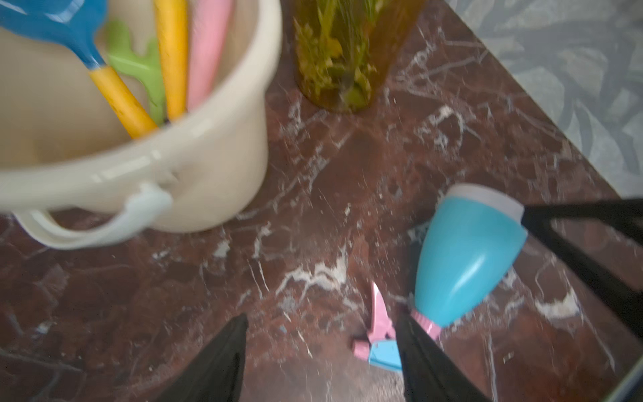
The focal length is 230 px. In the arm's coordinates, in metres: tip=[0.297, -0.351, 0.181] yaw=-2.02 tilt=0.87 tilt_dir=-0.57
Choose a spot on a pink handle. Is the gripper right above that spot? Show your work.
Pink handle: pixel (211, 42)
Spot straight below the gripper: (300, 309)
Error right in the image ≈ -0.085 m
Error up in the image ≈ 0.193 m
Image right, in the arm's axes = (cos(yaw), sin(yaw)) = (cos(-2.02), sin(-2.02)) = (-0.434, -0.901)
Image up, in the arm's axes = (-sin(yaw), cos(yaw)) = (0.901, -0.434)
Move = error right × image right + error up × image up = -0.085 × (-0.434, -0.901) + 0.193 × (0.901, -0.434) = (0.211, -0.007) m
Target = tip + move = (0.297, -0.351) + (0.211, -0.007) = (0.508, -0.358) m
Distance to move = √(0.211² + (-0.007)²) = 0.211 m
Lined up (within 0.02 m)? 0.211 ≥ 0.02, so no
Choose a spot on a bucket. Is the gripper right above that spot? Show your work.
Bucket: pixel (166, 176)
Spot straight below the gripper: (300, 309)
Error right in the image ≈ -0.071 m
Error up in the image ≈ 0.059 m
Image right, in the arm's axes = (cos(yaw), sin(yaw)) = (cos(-2.02), sin(-2.02)) = (-0.434, -0.901)
Image up, in the arm's axes = (-sin(yaw), cos(yaw)) = (0.901, -0.434)
Move = error right × image right + error up × image up = -0.071 × (-0.434, -0.901) + 0.059 × (0.901, -0.434) = (0.084, 0.038) m
Target = tip + move = (0.297, -0.351) + (0.084, 0.038) = (0.381, -0.313) m
Distance to move = √(0.084² + 0.038²) = 0.092 m
Lined up (within 0.02 m)? 0.092 ≥ 0.02, so no
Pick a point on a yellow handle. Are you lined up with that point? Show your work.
Yellow handle: pixel (175, 91)
Spot straight below the gripper: (300, 309)
Error right in the image ≈ -0.128 m
Error up in the image ≈ 0.182 m
Image right, in the arm's axes = (cos(yaw), sin(yaw)) = (cos(-2.02), sin(-2.02)) = (-0.434, -0.901)
Image up, in the arm's axes = (-sin(yaw), cos(yaw)) = (0.901, -0.434)
Move = error right × image right + error up × image up = -0.128 × (-0.434, -0.901) + 0.182 × (0.901, -0.434) = (0.220, 0.036) m
Target = tip + move = (0.297, -0.351) + (0.220, 0.036) = (0.517, -0.315) m
Distance to move = √(0.220² + 0.036²) = 0.223 m
Lined up (within 0.02 m)? 0.223 ≥ 0.02, so no
